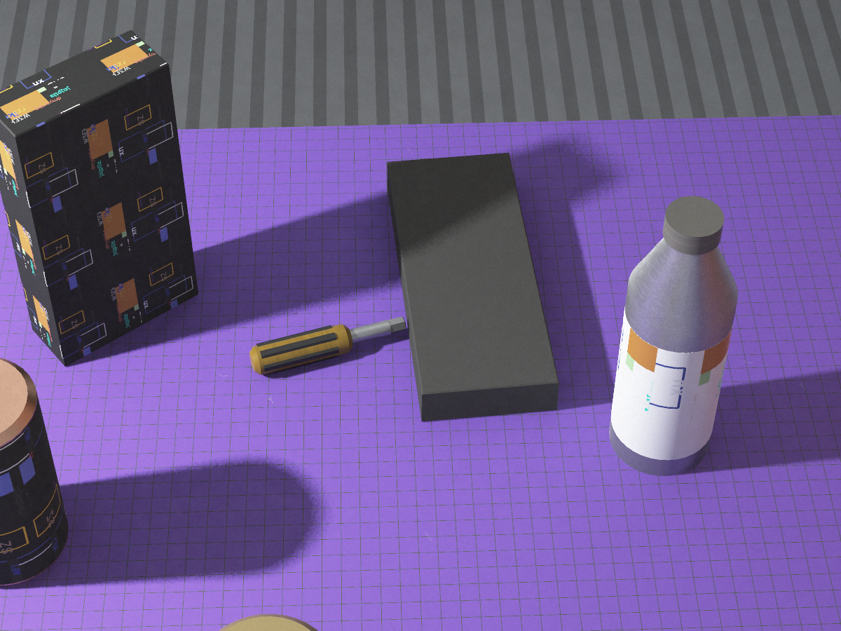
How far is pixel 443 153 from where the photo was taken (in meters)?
1.213

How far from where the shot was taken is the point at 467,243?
3.670 ft

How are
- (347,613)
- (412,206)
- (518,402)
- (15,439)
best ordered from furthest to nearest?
(412,206)
(518,402)
(347,613)
(15,439)

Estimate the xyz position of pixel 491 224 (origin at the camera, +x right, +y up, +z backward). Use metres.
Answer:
(0.045, 0.058, -1.131)

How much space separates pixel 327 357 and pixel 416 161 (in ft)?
0.530

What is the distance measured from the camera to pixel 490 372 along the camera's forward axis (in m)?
1.047

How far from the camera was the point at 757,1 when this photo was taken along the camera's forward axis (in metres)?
2.763

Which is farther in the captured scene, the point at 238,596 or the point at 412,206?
the point at 412,206

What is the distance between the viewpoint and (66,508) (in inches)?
39.86

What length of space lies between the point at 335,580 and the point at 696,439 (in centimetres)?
21.8

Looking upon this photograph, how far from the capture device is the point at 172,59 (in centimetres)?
266.5

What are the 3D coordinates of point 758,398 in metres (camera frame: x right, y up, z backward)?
(0.201, -0.049, -1.069)

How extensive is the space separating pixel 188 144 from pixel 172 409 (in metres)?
0.232

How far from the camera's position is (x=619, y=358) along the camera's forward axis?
99.5 centimetres

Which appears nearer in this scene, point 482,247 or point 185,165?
point 482,247

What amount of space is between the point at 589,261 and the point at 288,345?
20.8 cm

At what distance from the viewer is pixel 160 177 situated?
1.037m
